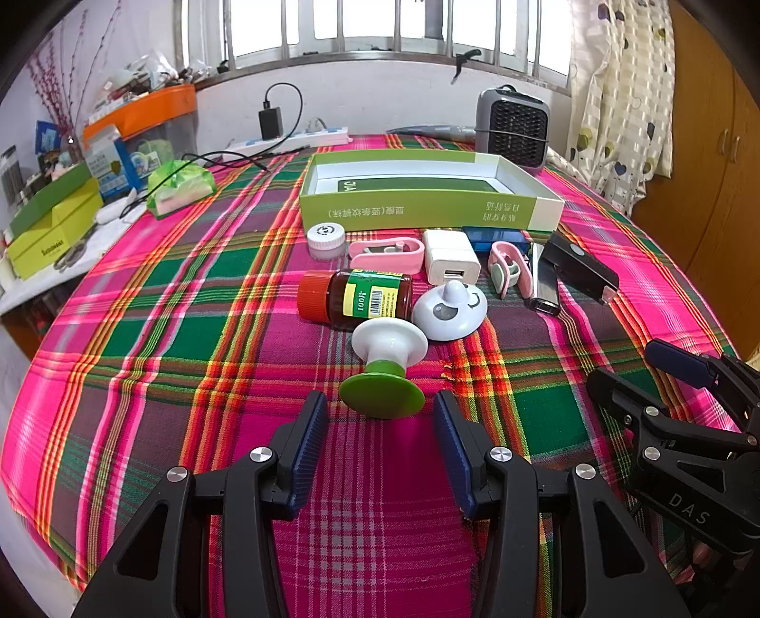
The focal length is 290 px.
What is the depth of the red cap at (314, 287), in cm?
15.1
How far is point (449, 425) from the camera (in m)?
0.092
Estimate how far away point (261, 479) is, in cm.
6.8
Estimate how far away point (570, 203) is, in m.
0.306
